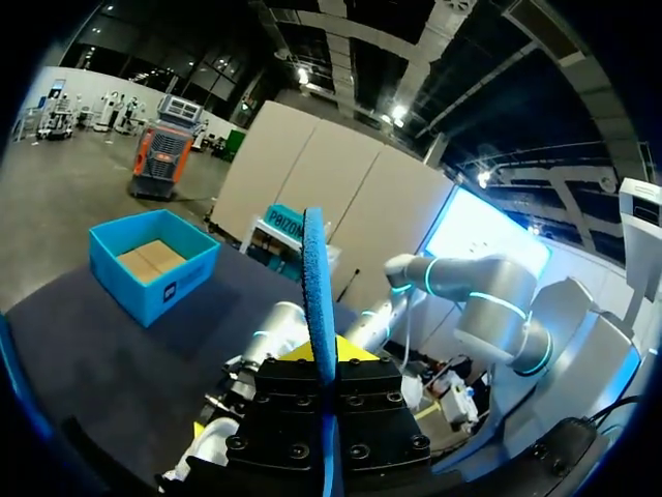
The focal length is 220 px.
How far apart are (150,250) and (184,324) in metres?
0.36

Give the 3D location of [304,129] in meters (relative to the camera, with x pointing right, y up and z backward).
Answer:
(-0.274, 1.367, -2.135)

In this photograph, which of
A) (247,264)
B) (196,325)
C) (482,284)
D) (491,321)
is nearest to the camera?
(491,321)

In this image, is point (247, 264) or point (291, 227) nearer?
point (247, 264)

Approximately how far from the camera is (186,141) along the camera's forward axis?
2259 mm

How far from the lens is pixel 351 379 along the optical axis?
0.07 m

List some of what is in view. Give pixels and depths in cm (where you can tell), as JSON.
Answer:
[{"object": "insole", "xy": [316, 300]}, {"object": "blue box", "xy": [156, 264], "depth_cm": 57.7}]

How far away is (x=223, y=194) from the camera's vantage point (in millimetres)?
2492

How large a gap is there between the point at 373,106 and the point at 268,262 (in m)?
6.81

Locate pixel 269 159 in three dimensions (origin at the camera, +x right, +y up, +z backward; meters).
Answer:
(-0.687, 1.073, -2.282)

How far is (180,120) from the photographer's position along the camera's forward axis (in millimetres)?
2036

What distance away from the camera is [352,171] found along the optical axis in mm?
2090

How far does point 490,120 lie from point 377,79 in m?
3.18

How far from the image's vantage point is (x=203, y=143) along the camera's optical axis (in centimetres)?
532.1

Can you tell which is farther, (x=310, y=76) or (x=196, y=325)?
(x=310, y=76)

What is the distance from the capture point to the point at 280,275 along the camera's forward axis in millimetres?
1034

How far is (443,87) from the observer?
11.039 ft

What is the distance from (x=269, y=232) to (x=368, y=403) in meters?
1.77
